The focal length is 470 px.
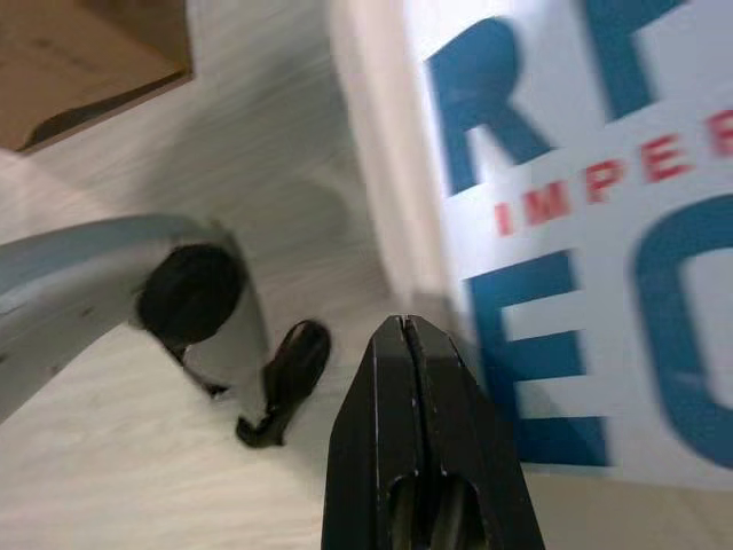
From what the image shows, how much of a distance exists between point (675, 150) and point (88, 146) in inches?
37.02

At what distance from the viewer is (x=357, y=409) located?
74 millimetres

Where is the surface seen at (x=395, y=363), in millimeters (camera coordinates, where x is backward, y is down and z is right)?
(-82, 17, 5)

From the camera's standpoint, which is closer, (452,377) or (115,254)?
(452,377)

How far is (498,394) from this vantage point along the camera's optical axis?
0.09 meters

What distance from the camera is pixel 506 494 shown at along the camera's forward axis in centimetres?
6.2

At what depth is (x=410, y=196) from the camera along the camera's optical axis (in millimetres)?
116

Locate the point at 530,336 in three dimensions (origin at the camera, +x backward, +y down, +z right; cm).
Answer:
(-8.7, 1.3, 3.0)

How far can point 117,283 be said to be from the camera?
0.28 metres

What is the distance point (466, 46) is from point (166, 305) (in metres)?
0.26

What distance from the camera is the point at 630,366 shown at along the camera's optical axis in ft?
0.25

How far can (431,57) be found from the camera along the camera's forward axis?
0.11m

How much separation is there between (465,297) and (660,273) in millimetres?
37

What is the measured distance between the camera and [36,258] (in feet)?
0.80

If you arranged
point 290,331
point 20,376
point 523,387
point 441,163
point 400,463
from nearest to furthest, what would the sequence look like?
point 400,463 < point 523,387 < point 441,163 < point 20,376 < point 290,331

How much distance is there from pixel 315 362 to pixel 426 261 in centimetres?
48.7

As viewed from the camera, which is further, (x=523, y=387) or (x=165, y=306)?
(x=165, y=306)

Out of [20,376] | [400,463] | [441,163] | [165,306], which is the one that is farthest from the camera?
[165,306]

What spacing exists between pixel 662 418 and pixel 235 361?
38.8 centimetres

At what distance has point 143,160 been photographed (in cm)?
78.4

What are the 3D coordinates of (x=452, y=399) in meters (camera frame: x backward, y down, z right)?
(-0.074, 0.022, 0.013)

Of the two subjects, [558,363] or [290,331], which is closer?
[558,363]

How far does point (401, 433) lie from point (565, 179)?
0.06 m
